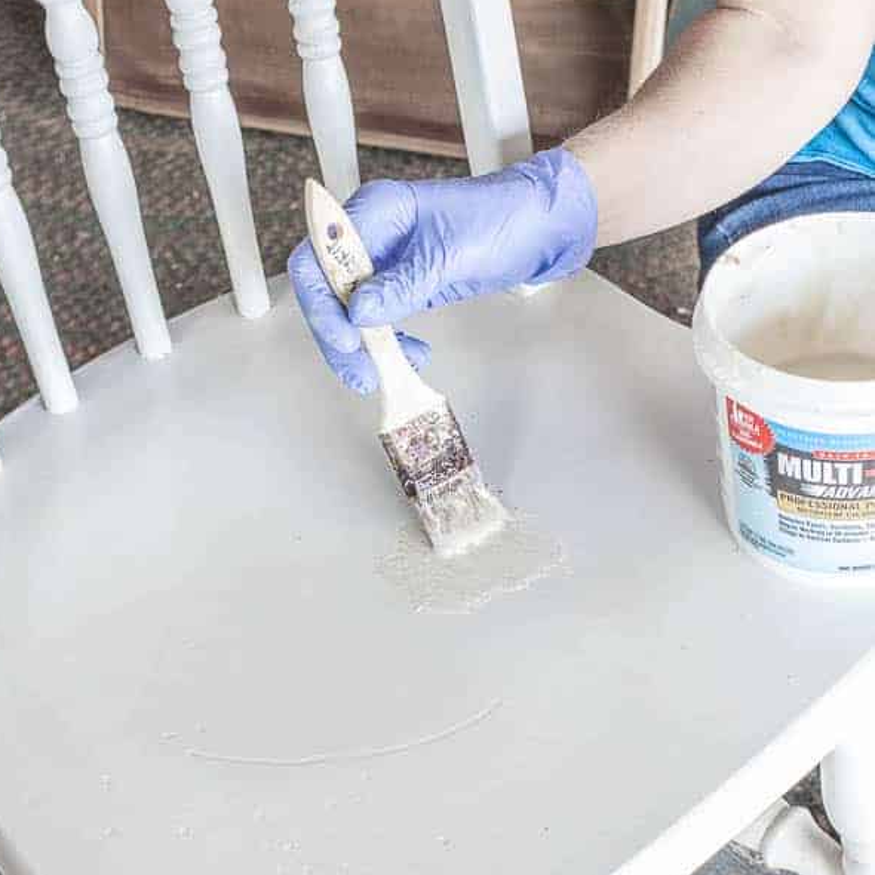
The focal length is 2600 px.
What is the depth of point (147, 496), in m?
1.357
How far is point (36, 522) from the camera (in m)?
1.349
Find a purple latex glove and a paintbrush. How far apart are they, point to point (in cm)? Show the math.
Purple latex glove: at (448, 249), depth ≈ 128.3 cm
Paintbrush: at (407, 402), depth ≈ 128.0 cm
Offset across the image ≈ 7.8 cm
Depth offset = 128.3 - 128.0 = 0.3 cm
Distance = sqrt(offset across the image^2 + depth offset^2) = sqrt(7.8^2 + 0.3^2) = 7.8 cm
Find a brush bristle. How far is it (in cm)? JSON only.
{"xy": [444, 481], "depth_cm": 129.2}
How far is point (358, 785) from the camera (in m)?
1.199
